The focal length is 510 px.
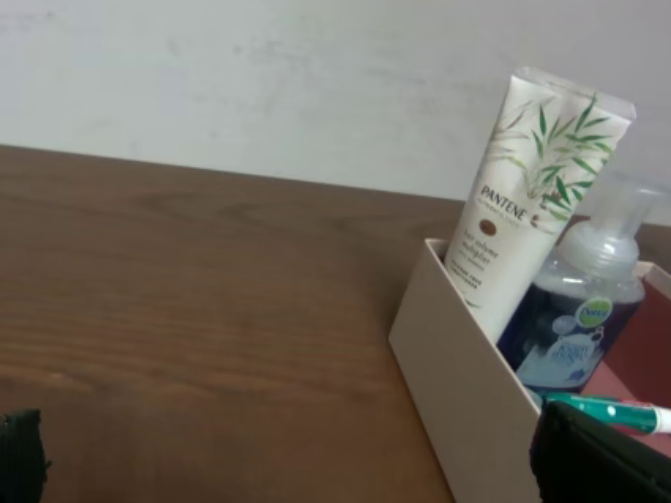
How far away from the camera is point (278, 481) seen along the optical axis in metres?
0.276

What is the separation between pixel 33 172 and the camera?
0.495 metres

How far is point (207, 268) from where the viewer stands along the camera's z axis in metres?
0.428

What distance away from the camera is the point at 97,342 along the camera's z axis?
32.5cm

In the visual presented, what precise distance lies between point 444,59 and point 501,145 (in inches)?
12.63

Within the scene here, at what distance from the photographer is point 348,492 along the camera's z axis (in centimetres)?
28.3

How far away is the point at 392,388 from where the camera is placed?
14.22 inches

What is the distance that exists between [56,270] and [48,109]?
0.242 m

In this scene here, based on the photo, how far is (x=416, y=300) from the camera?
1.200 ft

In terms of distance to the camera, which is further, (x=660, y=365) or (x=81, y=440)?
(x=660, y=365)

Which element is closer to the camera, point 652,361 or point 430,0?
point 652,361

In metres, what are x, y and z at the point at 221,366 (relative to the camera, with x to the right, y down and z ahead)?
(-0.077, 0.077, 0.338)

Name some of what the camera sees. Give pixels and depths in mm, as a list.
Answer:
- box wall (464,383): 291 mm
- white wall (164,60): 521 mm

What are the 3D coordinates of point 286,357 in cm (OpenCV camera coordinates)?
(-3.5, 7.5, 36.2)

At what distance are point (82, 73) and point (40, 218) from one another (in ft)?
0.581

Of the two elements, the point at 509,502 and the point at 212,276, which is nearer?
the point at 509,502

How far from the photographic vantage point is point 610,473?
0.073 m

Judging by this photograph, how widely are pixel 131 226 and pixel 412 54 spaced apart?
1.158ft
